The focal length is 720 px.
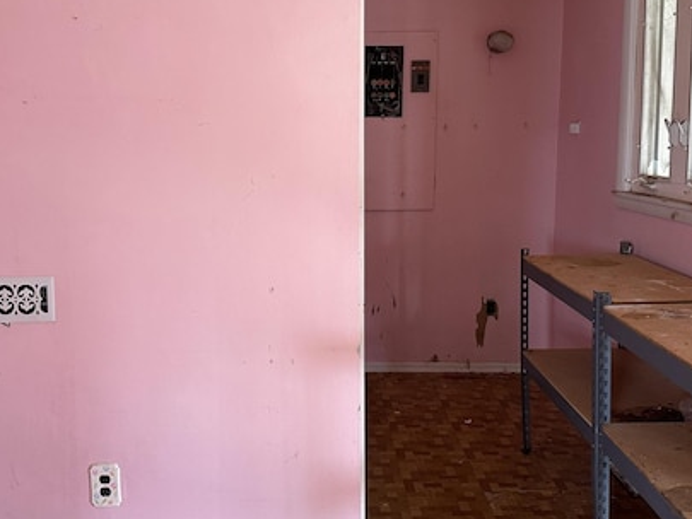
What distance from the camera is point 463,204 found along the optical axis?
4.36 m

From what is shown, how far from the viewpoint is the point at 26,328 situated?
211 cm

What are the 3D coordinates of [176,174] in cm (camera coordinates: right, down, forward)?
(-49, -25, 208)

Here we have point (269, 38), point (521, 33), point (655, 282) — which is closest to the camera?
point (269, 38)

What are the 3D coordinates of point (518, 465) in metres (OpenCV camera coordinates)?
(0.75, 0.89, 3.24)

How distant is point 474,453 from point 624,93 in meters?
1.81

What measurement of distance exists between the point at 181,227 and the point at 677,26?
7.23ft

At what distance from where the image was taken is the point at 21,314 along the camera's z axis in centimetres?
211

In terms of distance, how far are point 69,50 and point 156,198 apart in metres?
0.49

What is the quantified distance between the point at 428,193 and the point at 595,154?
976 millimetres

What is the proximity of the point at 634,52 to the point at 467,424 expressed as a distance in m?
1.95

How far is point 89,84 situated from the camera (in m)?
2.02

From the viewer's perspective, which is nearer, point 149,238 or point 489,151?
point 149,238

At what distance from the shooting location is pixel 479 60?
4227 millimetres

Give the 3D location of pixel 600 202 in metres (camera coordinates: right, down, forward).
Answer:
(1.30, -0.30, 3.76)

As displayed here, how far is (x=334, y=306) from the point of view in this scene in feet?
7.12

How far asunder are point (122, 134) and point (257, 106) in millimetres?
400

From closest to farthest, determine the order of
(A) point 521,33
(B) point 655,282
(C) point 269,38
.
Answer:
(C) point 269,38 < (B) point 655,282 < (A) point 521,33

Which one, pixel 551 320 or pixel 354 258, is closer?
pixel 354 258

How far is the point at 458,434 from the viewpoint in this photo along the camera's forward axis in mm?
3564

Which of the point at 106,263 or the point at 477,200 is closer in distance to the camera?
the point at 106,263

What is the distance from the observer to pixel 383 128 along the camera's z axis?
14.0ft

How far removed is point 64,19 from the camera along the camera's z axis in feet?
6.51
